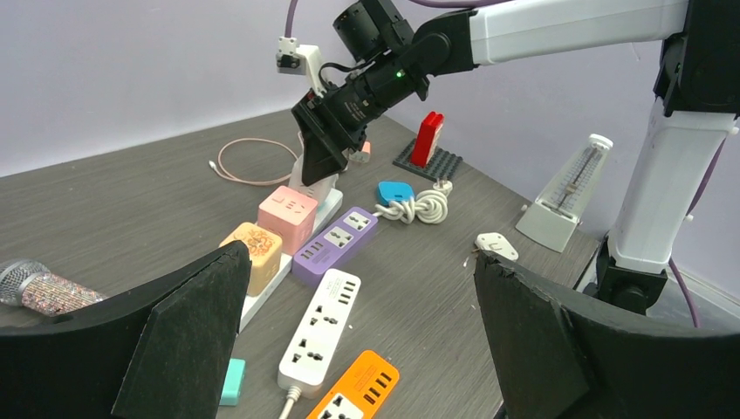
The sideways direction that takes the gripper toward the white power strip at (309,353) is left.
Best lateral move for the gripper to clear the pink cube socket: right.
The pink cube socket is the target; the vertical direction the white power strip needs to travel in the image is up.
